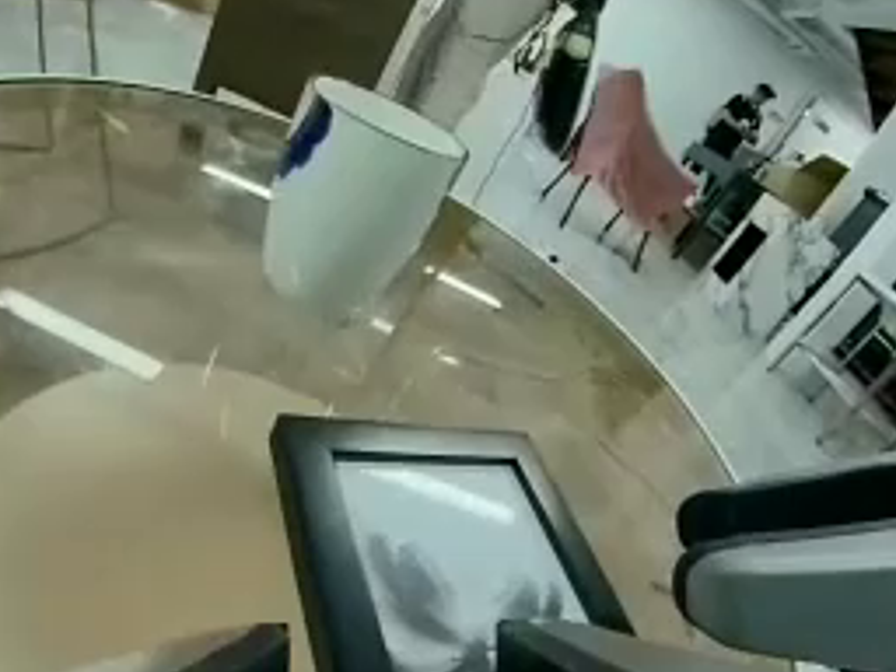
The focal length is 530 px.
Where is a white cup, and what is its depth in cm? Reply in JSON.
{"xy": [362, 180], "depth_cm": 19.7}
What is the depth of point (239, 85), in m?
1.253
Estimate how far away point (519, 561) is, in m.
0.171
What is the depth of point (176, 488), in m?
0.418
